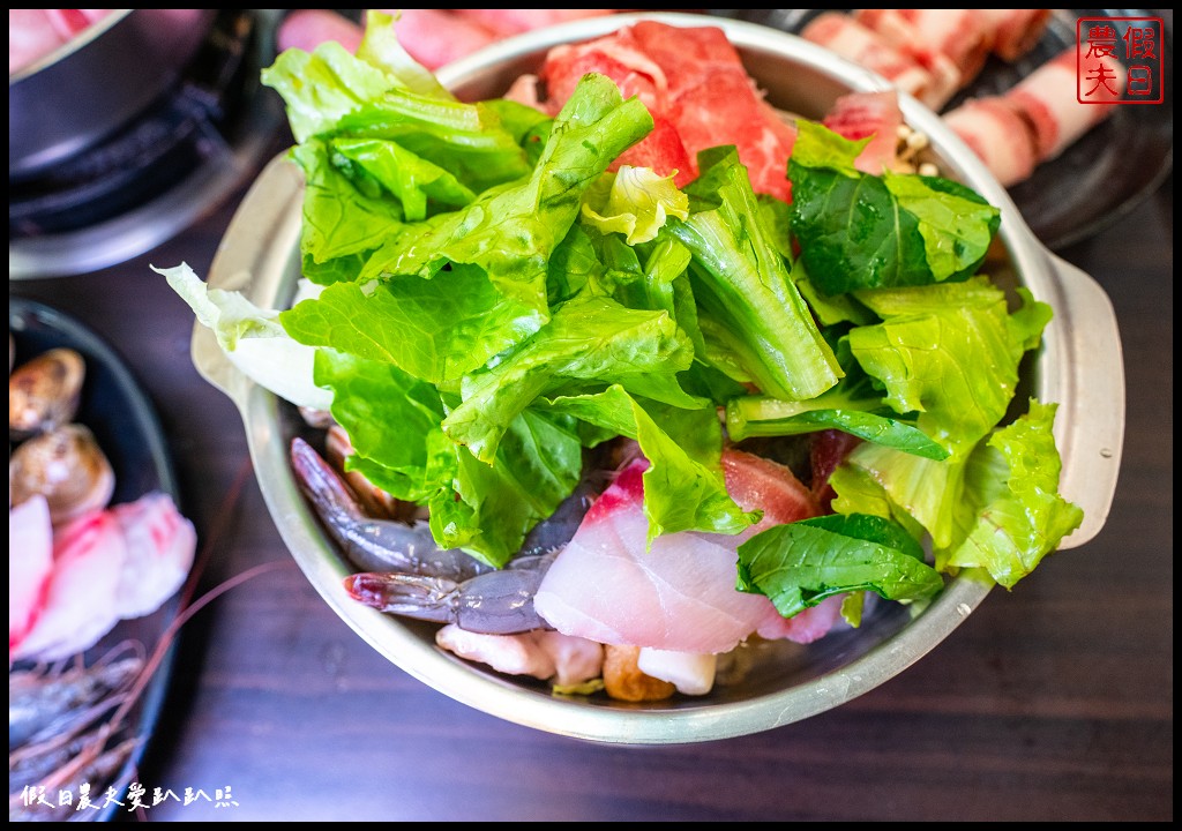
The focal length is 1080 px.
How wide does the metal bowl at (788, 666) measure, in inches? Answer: 9.2 inches.
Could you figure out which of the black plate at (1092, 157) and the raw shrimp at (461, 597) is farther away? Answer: The black plate.
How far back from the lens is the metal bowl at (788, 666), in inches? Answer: 11.5 inches.
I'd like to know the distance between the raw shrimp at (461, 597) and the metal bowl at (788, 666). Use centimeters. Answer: 9.1 centimeters.
